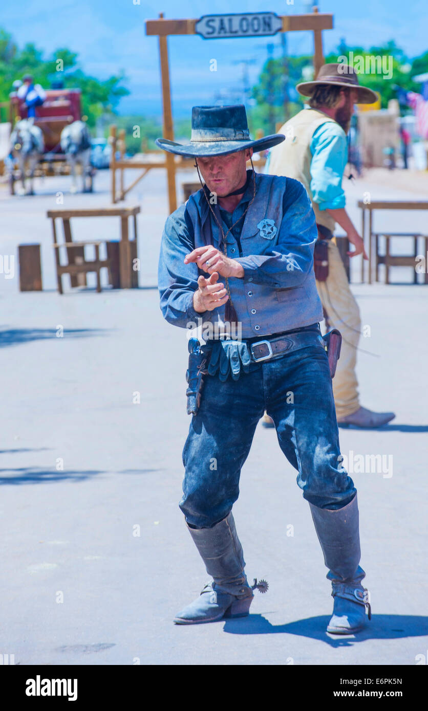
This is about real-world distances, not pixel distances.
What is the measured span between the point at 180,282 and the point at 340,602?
1345mm

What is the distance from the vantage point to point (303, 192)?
13.8ft

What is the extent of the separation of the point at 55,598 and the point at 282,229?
178 cm

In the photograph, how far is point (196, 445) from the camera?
416 centimetres

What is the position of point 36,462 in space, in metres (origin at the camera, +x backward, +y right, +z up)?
(-6.66, -1.08, -0.65)

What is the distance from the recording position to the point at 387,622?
4.18 metres

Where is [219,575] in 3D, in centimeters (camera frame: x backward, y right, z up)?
(-429, 2, -86)

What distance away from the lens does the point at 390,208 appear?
14.2 meters

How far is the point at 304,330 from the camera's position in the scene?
4199 millimetres

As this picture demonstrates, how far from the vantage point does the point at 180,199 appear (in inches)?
1247

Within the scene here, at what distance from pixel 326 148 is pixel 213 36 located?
6523mm

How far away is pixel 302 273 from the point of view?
13.3ft

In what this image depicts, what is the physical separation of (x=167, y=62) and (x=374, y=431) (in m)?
8.29

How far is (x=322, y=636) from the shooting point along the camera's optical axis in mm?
4059

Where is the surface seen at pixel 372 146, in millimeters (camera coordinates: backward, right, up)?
(-65750, 9480, 12512)

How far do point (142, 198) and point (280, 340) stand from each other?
30.2 m

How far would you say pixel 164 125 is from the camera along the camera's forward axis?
1409 cm

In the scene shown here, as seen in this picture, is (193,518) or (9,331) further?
(9,331)

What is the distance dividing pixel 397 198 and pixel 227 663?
29.2 metres

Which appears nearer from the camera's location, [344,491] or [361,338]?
[344,491]

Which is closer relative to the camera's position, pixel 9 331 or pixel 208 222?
pixel 208 222
